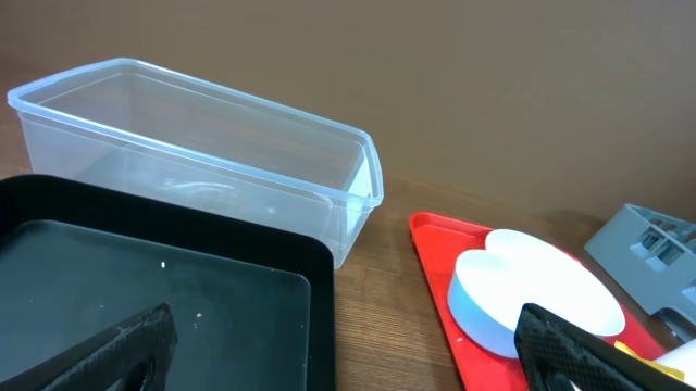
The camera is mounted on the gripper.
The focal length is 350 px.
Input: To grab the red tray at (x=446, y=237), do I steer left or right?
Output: right
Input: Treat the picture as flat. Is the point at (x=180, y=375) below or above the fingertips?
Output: below
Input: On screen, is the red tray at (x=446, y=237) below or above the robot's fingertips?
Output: above
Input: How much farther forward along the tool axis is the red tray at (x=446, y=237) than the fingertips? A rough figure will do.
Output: 35 cm
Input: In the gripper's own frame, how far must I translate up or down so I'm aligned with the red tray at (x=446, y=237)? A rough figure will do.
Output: down: 20 cm
